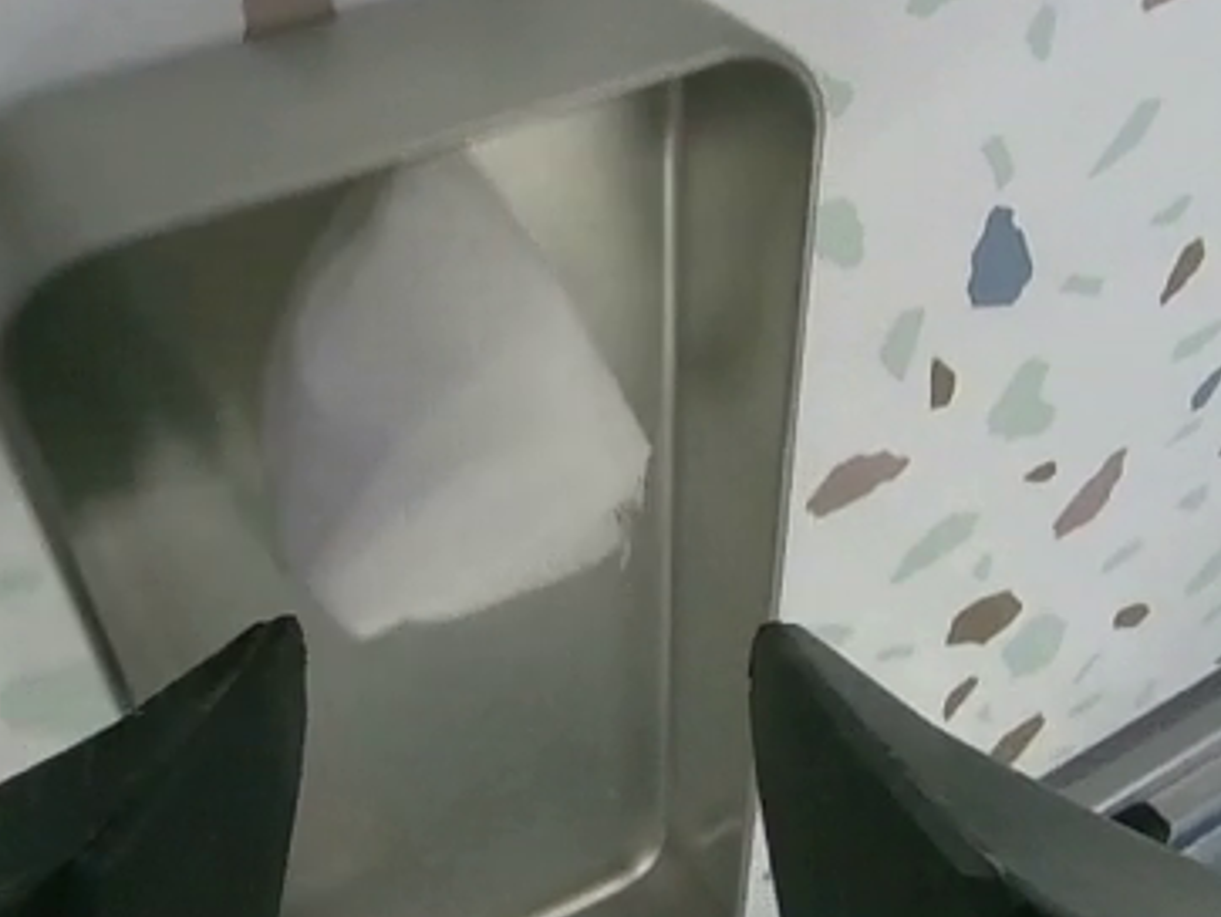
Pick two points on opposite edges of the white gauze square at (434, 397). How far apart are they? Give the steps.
Physical size ≈ 4.2 cm
Edges: (267, 481), (581, 324)
Size in pixels = √((581 - 267)² + (481 - 324)²) = 351 px
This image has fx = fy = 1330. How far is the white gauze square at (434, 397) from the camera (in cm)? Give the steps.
Depth = focal length × physical size / size in pixels = 1330 × 4.2 / 351 = 15.9 cm
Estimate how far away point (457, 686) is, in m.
0.215
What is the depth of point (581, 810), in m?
0.257
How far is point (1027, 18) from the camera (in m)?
0.182
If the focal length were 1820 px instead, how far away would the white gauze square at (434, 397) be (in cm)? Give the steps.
Depth = focal length × physical size / size in pixels = 1820 × 4.2 / 351 = 21.8 cm
